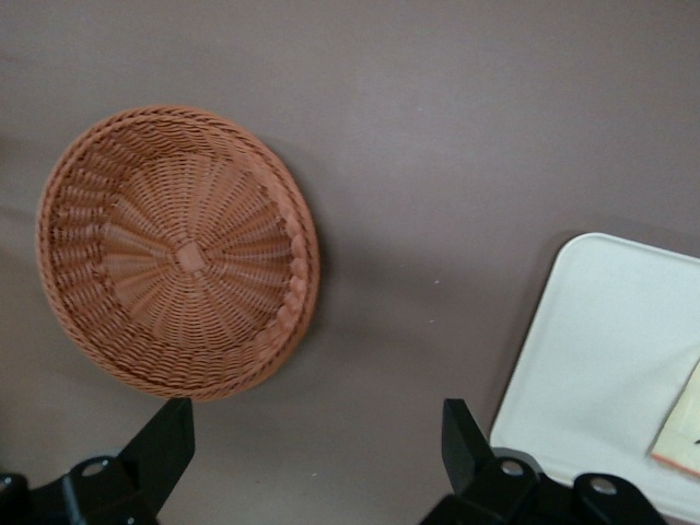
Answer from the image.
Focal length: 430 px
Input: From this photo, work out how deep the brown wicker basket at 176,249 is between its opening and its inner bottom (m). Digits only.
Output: 0.042
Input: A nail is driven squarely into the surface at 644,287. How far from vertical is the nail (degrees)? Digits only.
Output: 1
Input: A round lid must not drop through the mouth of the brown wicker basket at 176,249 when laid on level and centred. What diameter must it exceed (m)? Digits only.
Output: 0.272
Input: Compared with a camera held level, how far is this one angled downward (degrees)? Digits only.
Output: 77
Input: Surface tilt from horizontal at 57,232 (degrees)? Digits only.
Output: 61
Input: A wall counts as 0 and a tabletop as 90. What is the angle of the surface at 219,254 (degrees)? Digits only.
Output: 87
